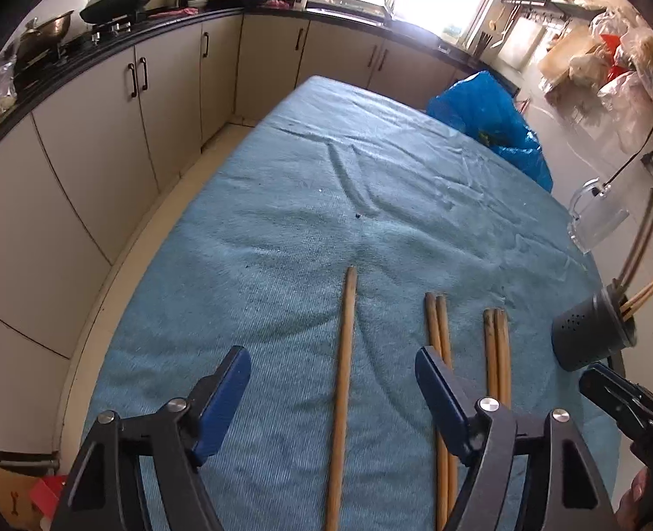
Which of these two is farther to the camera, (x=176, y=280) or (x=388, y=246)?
(x=388, y=246)

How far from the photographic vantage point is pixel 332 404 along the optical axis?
149 millimetres

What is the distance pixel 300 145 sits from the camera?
0.898 ft

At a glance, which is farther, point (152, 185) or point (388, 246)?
point (152, 185)

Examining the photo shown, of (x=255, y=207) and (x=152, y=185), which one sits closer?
(x=255, y=207)

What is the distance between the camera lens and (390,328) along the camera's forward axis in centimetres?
18.6

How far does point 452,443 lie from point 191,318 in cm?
15.6

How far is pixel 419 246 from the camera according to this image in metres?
0.236

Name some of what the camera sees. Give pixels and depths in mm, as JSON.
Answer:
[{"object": "single chopstick", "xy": [342, 380], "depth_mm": 157}, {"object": "wooden chopsticks", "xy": [497, 349], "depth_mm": 197}]

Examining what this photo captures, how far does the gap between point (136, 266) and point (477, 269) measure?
1101 mm

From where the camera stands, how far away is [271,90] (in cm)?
126.7

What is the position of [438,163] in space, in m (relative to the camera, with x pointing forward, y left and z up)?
(0.333, -0.154, 0.143)

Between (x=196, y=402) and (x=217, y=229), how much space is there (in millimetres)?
148

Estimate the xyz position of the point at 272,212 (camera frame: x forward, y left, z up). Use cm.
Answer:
(21.5, 4.4, 4.3)

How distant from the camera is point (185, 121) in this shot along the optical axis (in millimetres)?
971

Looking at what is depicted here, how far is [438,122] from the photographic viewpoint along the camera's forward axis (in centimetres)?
42.6

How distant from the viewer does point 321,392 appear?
0.151 m

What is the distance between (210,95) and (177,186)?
0.489 metres
